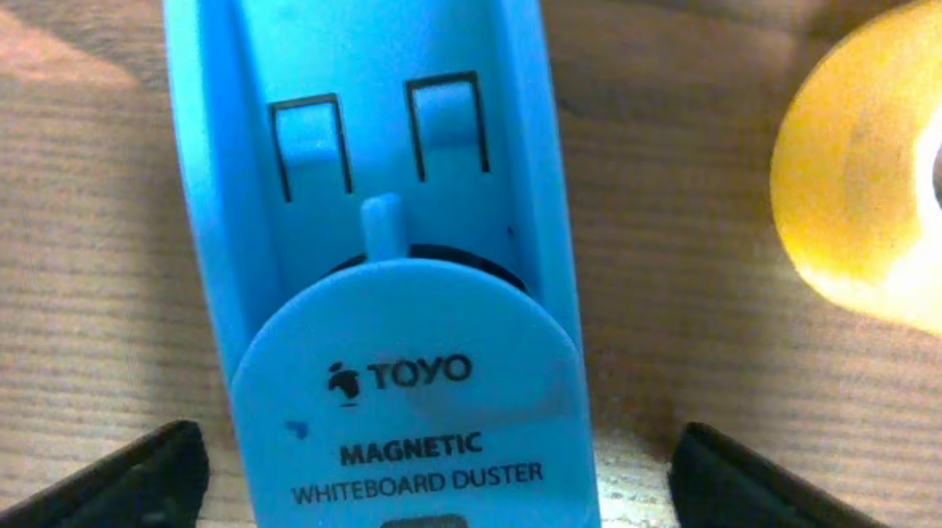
### Is the target, the yellow tape roll at <854, 203>, left or right of where the fingers are?
(A) left (B) right
B

### Give the fingertip-relative position of the blue magnetic whiteboard duster at <369, 131>, gripper frame.
(A) left by 0.009 meters, up by 0.055 meters, forward by 0.013 meters (B) left by 0.009 meters, down by 0.055 meters, forward by 0.013 meters
A

